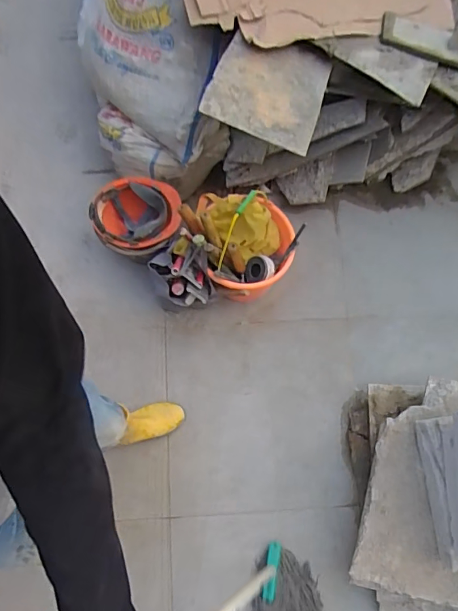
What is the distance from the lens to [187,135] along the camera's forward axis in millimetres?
1378

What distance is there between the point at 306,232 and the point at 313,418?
60.4 centimetres

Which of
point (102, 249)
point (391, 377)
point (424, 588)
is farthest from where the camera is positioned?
point (102, 249)

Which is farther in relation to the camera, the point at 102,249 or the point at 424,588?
the point at 102,249

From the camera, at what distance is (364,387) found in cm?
134.9

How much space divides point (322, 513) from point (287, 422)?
29.0 centimetres

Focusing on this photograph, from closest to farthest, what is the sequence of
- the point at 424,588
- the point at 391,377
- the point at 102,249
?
the point at 424,588, the point at 391,377, the point at 102,249

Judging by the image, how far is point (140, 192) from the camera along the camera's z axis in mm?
1418

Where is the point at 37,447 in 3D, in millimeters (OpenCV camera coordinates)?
(-162, 124, 361)

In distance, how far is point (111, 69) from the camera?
4.535ft

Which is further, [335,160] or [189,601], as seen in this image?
[335,160]

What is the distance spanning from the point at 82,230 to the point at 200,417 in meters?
0.75

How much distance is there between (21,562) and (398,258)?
1329mm

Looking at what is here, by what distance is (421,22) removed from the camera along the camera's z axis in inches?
50.64

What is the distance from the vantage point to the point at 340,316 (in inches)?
55.95

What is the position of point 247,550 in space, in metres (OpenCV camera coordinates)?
(0.055, 0.722, 1.164)

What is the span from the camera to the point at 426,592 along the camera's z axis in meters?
0.96

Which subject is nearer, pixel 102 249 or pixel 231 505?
pixel 231 505

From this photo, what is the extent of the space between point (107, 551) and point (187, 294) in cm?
92.5

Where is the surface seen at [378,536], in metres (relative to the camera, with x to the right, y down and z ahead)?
(0.386, 0.600, 1.017)

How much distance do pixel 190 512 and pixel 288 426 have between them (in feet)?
1.30

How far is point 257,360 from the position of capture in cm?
140.3

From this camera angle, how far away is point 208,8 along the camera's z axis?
1.22 meters
